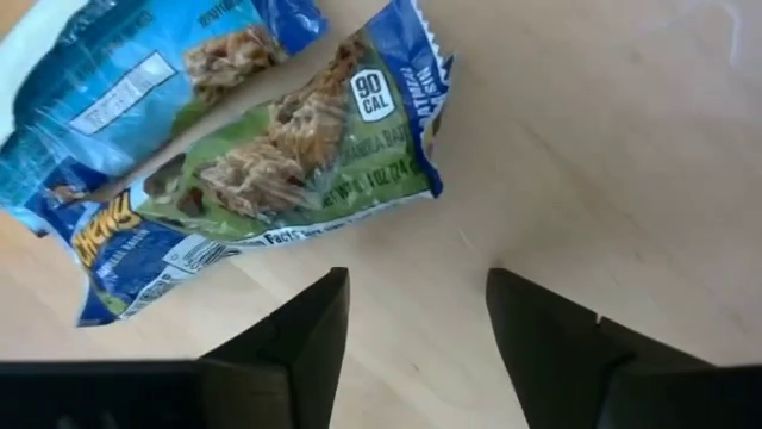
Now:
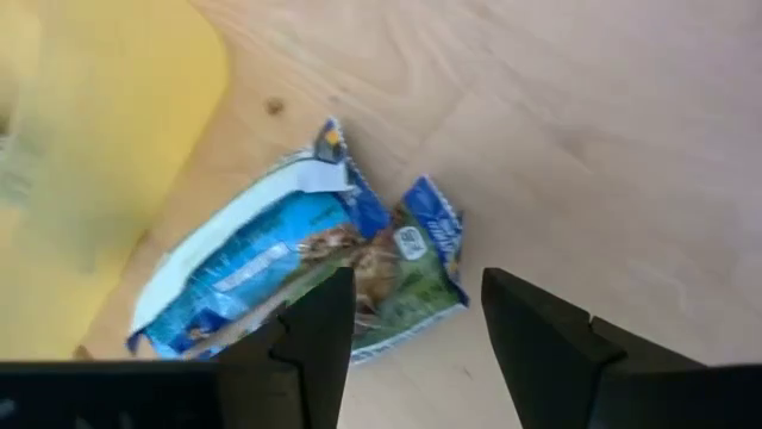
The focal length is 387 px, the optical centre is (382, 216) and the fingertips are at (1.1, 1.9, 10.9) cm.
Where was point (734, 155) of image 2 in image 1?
out of view
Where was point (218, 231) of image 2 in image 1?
[43, 30]
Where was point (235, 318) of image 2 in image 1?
[118, 174]
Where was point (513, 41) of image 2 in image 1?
out of view
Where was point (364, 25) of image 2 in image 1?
out of view
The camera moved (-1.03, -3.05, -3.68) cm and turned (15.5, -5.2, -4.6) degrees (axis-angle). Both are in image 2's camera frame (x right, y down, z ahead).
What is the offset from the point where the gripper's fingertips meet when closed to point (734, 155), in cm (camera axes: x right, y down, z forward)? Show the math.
In image 1: out of view, so can't triangulate
Depth ≈ 9.8 cm
Right of the camera = (x - centre x) × depth / focal length = (734 - 382) × 9.8 / 387 = 8.9 cm
Down from the camera = (y - centre y) × depth / focal length = (155 - 216) × 9.8 / 387 = -1.5 cm
From the fingertips = (right, down, depth) - fingertips = (8.9, -1.5, 9.8) - (1.1, 1.9, 10.9) = (7.8, -3.4, -1.1) cm
Between the fingers? no
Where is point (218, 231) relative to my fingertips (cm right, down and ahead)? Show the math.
In image 1: (43, 30)
Lens distortion: small
With the camera's turn undone = (43, 30) rotated by (-15.5, 5.2, 4.6) degrees = (136, 134)
Parallax in y = 134 - 231 = -97 px
Pixels from centre = 134 - 216 = -82 px
Depth = (focal length × move down - pixels from centre × move ahead) / parallax = (387 × (-3.05) - (-82) × (-3.68)) / (-97) = (-1180.35 - 301.76) / (-97) = -1482.11 / (-97) = 15.3 cm
Right of the camera = (x - centre x) × depth / focal length = (218 - 382) × 15.3 / 387 = -6.5 cm
Down from the camera = (y - centre y) × depth / focal length = (231 - 216) × 15.3 / 387 = 0.6 cm
From the fingertips = (right, down, depth) - fingertips = (-6.5, 0.6, 15.3) - (1.1, 1.9, 10.9) = (-7.6, -1.3, 4.4) cm
Between the fingers? no
